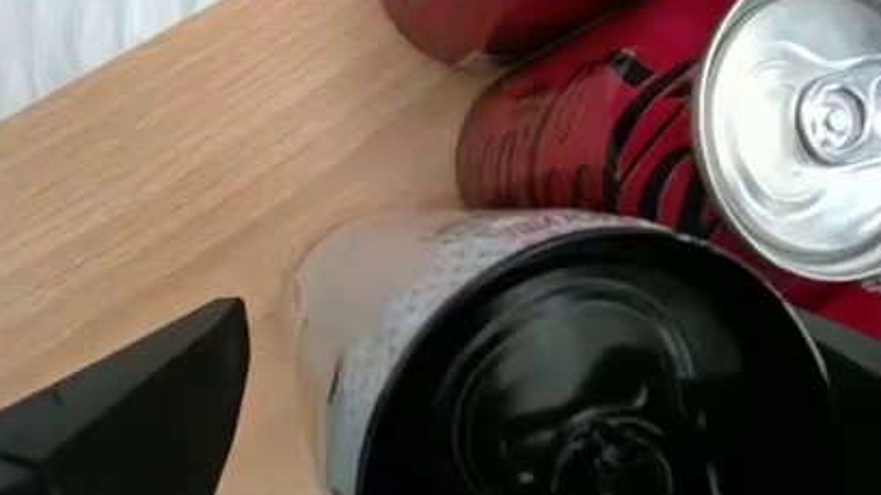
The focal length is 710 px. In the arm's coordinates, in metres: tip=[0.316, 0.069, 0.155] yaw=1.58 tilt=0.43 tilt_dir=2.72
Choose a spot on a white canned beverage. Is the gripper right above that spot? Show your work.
White canned beverage: pixel (579, 420)
Spot straight below the gripper: (495, 341)
Offset right in the image ≈ 0.000 m
Offset up in the image ≈ -0.004 m
Image right, in the arm's axes = (cos(yaw), sin(yaw)) = (cos(1.58), sin(1.58)) = (-0.009, 1.000)
Image up, in the arm's axes = (-sin(yaw), cos(yaw)) = (-1.000, -0.009)
Move = offset right × image right + offset up × image up = 0.000 × (-0.009, 1.000) + (-0.004) × (-1.000, -0.009) = (0.004, 0.000) m
Target = tip + move = (0.316, 0.069) + (0.004, 0.000) = (0.320, 0.069) m
Distance to move = √(0.004² + 0.000²) = 0.004 m
Lined up (within 0.02 m)? 0.004 < 0.02, so yes
